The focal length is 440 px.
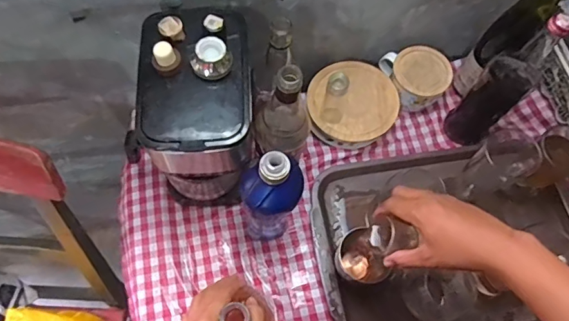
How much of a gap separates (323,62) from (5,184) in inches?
20.90

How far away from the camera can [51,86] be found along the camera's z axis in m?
0.691

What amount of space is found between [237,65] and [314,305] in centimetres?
38.0

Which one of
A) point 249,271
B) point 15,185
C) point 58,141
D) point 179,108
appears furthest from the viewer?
point 58,141

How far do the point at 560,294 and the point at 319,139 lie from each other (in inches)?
16.97

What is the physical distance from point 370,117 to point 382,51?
0.140m

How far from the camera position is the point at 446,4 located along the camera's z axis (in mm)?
724

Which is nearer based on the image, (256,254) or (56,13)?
(56,13)

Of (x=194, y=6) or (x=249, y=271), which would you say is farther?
(x=249, y=271)

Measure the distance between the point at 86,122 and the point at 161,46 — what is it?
1.294 ft

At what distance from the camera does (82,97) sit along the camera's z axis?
2.421ft

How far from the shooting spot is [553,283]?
41.8 cm

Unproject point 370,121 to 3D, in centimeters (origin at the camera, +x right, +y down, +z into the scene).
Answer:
(14.3, -6.5, 74.4)

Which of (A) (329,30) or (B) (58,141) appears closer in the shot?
(A) (329,30)

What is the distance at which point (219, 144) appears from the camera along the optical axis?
50.6 cm

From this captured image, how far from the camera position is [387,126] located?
0.740 metres

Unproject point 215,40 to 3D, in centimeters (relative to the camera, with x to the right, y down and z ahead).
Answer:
(-8.1, -14.2, 51.4)

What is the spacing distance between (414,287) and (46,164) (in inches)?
21.02

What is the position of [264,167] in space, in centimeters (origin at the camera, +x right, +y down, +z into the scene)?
(-2.3, 0.8, 50.2)

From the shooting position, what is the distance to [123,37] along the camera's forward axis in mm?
630

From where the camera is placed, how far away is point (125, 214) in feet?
2.359

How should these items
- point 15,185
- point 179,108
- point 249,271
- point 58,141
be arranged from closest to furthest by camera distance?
point 179,108, point 15,185, point 249,271, point 58,141

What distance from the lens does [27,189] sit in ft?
1.923
